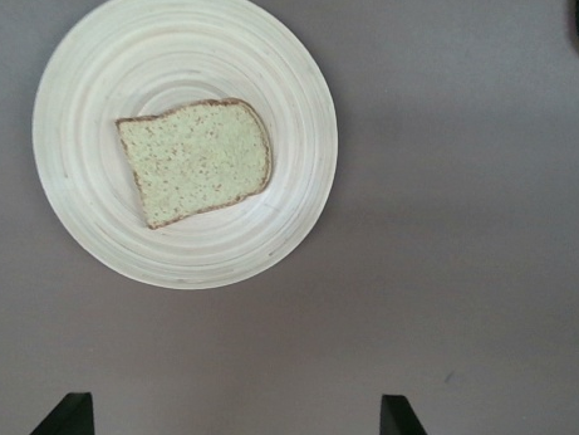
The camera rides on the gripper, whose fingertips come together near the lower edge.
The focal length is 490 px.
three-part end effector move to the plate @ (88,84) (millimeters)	167 to the left, 186 up and 330 forward
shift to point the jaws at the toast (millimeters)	66 to the left and 112 up
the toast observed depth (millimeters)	506
